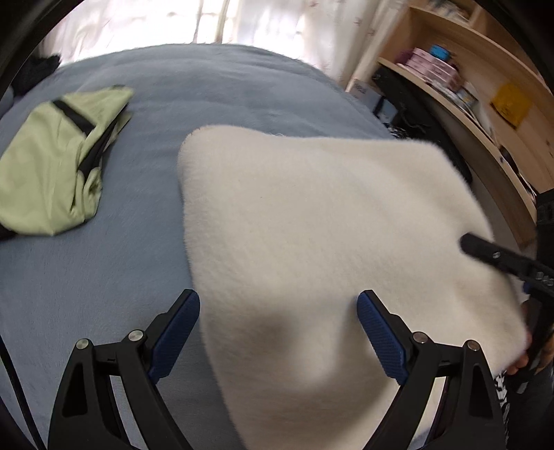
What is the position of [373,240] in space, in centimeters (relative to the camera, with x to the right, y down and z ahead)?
(7.0, 0.4, 14.2)

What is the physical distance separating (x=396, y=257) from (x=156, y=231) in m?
0.210

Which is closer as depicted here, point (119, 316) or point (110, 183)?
point (119, 316)

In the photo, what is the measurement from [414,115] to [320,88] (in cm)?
50.1

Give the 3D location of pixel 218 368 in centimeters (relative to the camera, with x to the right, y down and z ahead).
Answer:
(-3.6, 8.2, 11.0)

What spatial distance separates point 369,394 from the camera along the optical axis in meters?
0.094

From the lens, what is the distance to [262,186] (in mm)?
153

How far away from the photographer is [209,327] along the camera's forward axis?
0.115 m

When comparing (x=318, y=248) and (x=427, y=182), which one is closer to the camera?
(x=318, y=248)

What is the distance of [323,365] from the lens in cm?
10.4

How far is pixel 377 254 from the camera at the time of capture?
5.37 inches

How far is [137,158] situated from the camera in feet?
0.751

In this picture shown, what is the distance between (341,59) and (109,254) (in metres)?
1.306

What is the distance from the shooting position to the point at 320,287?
121 millimetres

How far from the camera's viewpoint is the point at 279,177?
0.159 meters

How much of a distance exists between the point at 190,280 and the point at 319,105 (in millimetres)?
557

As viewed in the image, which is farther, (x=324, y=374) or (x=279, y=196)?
(x=279, y=196)
